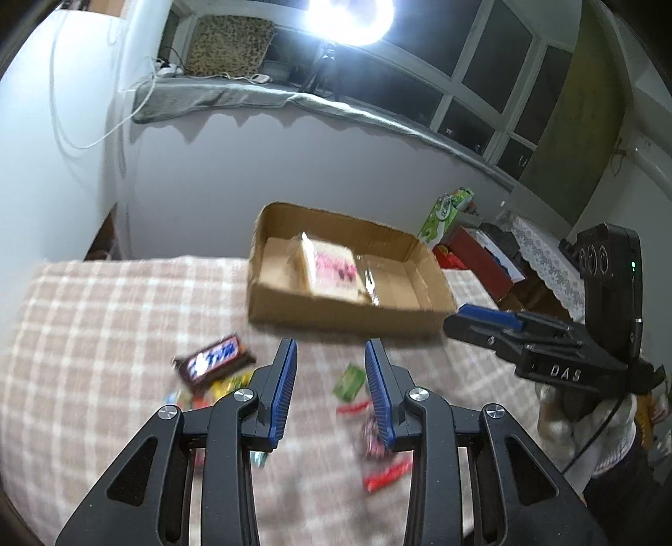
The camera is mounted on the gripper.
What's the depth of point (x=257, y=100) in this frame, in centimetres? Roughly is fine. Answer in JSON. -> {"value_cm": 50}
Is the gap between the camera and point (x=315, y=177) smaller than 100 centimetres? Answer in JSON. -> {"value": true}
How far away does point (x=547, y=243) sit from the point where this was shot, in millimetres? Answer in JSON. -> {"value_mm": 932}
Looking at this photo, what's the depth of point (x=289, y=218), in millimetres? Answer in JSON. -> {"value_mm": 370}
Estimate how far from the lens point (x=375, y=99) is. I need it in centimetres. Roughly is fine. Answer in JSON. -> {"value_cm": 122}
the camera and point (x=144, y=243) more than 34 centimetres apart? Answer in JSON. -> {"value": true}
